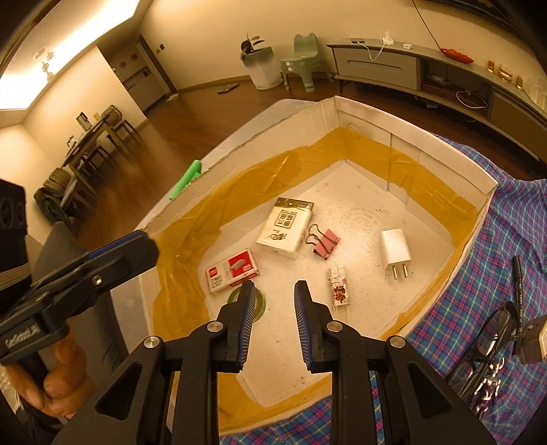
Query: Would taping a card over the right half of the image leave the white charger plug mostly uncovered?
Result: no
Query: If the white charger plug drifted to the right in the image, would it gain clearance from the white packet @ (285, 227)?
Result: yes
